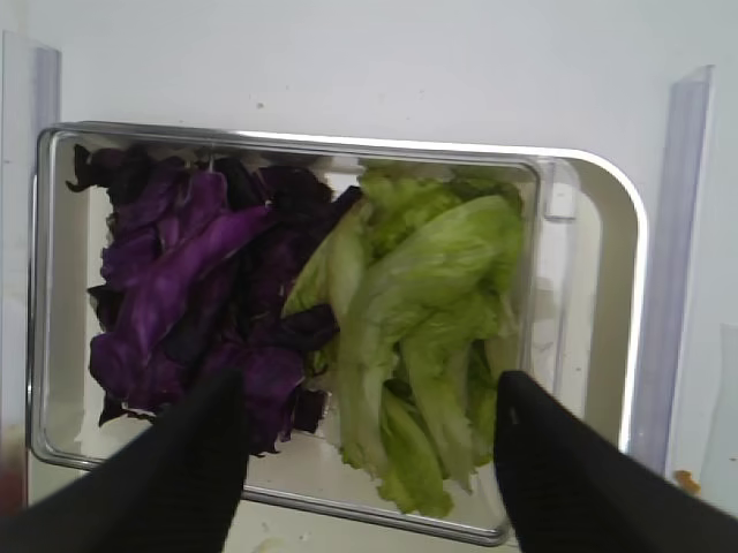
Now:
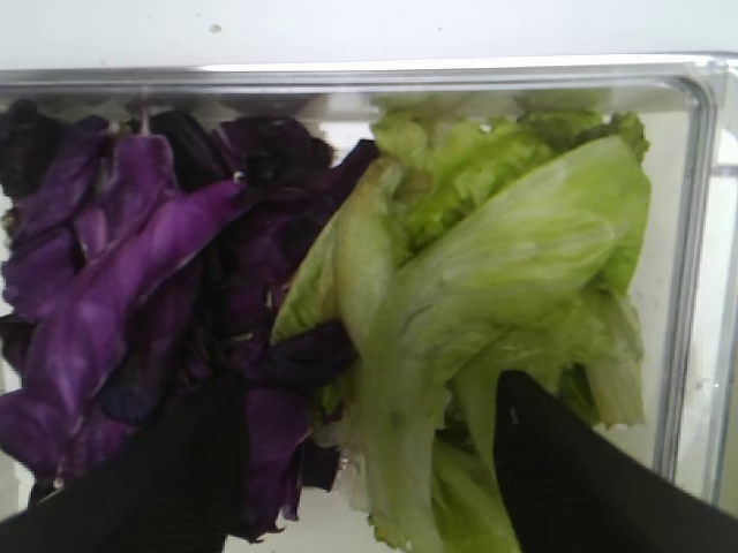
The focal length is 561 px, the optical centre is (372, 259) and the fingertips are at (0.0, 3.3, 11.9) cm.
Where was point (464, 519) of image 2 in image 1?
[402, 442]
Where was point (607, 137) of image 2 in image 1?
[492, 195]
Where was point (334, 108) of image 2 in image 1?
[335, 164]
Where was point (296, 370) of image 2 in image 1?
[297, 336]
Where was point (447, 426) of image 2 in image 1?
[394, 378]
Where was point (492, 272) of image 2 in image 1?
[420, 270]
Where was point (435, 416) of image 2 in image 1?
[385, 367]
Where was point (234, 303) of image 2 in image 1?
[258, 290]
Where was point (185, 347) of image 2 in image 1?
[223, 316]
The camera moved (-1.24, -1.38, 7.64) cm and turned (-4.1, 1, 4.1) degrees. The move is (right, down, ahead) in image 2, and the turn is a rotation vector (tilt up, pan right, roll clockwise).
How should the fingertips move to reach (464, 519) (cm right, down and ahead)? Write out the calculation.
Same point in image 1: (402, 442)
Lens distortion: small
Without the rotation = (402, 442) rotated by (4.1, -1, -4.1) degrees = (403, 396)
Shift in y = 396 - 519 = -123 px
Pixels from centre = 396 - 259 = 137 px
Depth = (focal length × move down - pixels from centre × move ahead) / shift = (561 × (-1.38) - 137 × 7.64) / (-123) = (-774.18 - 1046.68) / (-123) = -1820.86 / (-123) = 14.8 cm
Right of the camera = (x - centre x) × depth / focal length = (464 - 372) × 14.8 / 561 = 2.4 cm
Down from the camera = (y - centre y) × depth / focal length = (519 - 259) × 14.8 / 561 = 6.9 cm
From the fingertips = (right, down, depth) - fingertips = (2.4, 6.9, 14.8) - (0.0, 3.3, 11.9) = (2.4, 3.6, 2.9) cm
Would the fingertips close on that exact spot? no
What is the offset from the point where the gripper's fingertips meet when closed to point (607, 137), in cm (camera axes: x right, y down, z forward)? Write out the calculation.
Same point in image 1: (492, 195)
Lens distortion: small
Without the rotation = (492, 195) rotated by (4.1, -1, -4.1) degrees = (477, 146)
Shift in x = 477 - 607 = -130 px
Pixels from centre = 477 - 372 = 105 px
Depth = (focal length × move right - pixels from centre × move ahead) / shift = (561 × (-1.24) - 105 × 7.64) / (-130) = (-695.64 - 802.2) / (-130) = -1497.84 / (-130) = 11.5 cm
Right of the camera = (x - centre x) × depth / focal length = (607 - 372) × 11.5 / 561 = 4.8 cm
Down from the camera = (y - centre y) × depth / focal length = (137 - 259) × 11.5 / 561 = -2.5 cm
From the fingertips = (right, down, depth) - fingertips = (4.8, -2.5, 11.5) - (0.0, 3.3, 11.9) = (4.8, -5.8, -0.4) cm
Would the fingertips close on that exact spot? no
